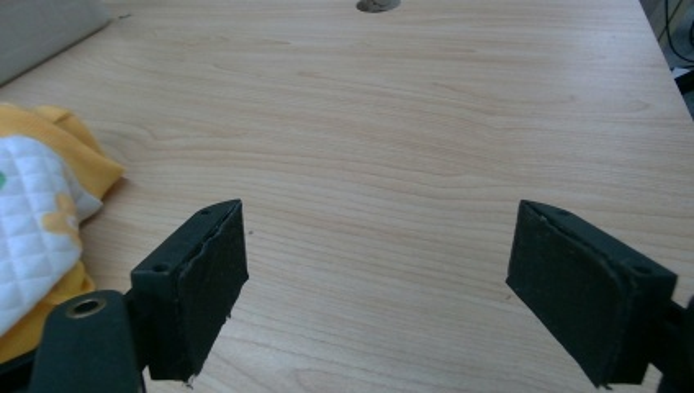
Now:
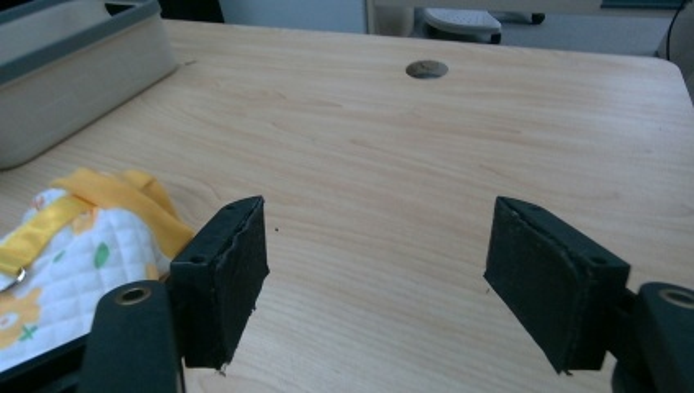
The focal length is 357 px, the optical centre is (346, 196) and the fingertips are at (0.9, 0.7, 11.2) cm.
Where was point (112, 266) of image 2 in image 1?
[10, 194]
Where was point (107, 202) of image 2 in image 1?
[4, 129]
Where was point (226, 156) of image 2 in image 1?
[163, 99]
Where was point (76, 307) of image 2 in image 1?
out of view
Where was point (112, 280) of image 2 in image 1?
[10, 209]
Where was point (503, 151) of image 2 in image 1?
[458, 69]
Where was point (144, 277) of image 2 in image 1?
[55, 209]
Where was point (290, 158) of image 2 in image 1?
[233, 94]
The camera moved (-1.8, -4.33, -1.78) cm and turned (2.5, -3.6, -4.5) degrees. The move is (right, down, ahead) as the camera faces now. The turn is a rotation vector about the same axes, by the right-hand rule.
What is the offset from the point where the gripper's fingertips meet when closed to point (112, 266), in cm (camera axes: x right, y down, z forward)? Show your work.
Match in image 1: (10, 194)
Lens distortion: small
Without the rotation = (10, 194) rotated by (-2.5, 3.6, 4.5) degrees = (51, 185)
Disparity in y = 185 - 266 = -81 px
Pixels from centre = 185 - 196 = -11 px
Depth = (focal length × move down - pixels from centre × move ahead) / disparity = (357 × (-4.33) - (-11) × (-1.78)) / (-81) = (-1545.81 - 19.58) / (-81) = -1565.39 / (-81) = 19.3 cm
Right of the camera ≈ -12.8 cm
Down from the camera ≈ 3.8 cm
Offset = (right, down, depth) - fingertips = (-12.8, 3.8, 19.3) - (0.9, 0.7, 11.2) = (-13.7, 3.1, 8.1) cm
Between the fingers? no
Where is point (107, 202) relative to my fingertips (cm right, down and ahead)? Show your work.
Match in image 1: (4, 129)
Lens distortion: small
Without the rotation = (4, 129) rotated by (-2.5, 3.6, 4.5) degrees = (52, 124)
Disparity in y = 124 - 202 = -78 px
Pixels from centre = 124 - 196 = -72 px
Depth = (focal length × move down - pixels from centre × move ahead) / disparity = (357 × (-4.33) - (-72) × (-1.78)) / (-78) = (-1545.81 - 128.16) / (-78) = -1673.97 / (-78) = 21.5 cm
Right of the camera = (x - centre x) × depth / focal length = (107 - 346) × 21.5 / 357 = -14.4 cm
Down from the camera = (y - centre y) × depth / focal length = (202 - 196) × 21.5 / 357 = 0.4 cm
Offset = (right, down, depth) - fingertips = (-14.4, 0.4, 21.5) - (0.9, 0.7, 11.2) = (-15.3, -0.3, 10.3) cm
Between the fingers? no
